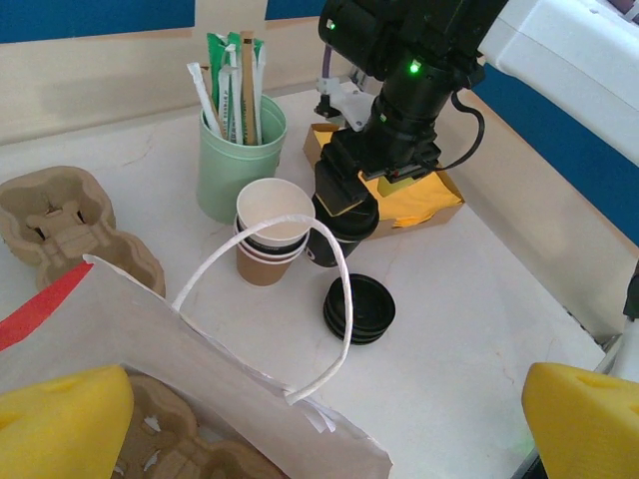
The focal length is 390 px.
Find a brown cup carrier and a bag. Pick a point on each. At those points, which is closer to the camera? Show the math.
Brown cup carrier: at (56, 212), depth ≈ 46.4 cm
Bag: at (152, 333), depth ≈ 29.5 cm
Comparison: 29.5 < 46.4
Answer: bag
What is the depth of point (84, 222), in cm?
46.9
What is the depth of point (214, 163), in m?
0.478
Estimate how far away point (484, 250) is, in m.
0.683
